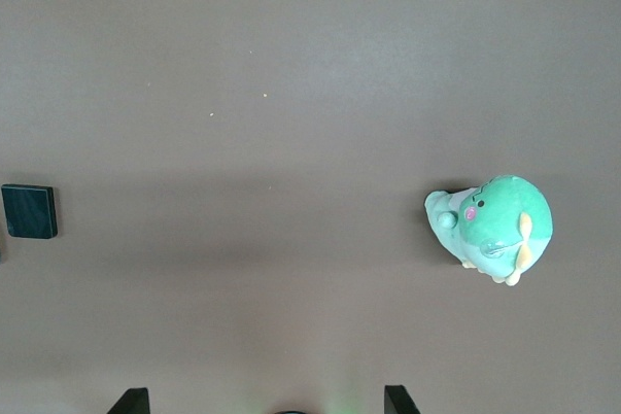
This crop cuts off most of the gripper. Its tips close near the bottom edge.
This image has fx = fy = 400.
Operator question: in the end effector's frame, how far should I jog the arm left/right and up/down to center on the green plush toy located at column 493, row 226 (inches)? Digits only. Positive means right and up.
9.6, 2.0
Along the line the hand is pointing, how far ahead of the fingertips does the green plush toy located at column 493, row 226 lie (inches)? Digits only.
11.7
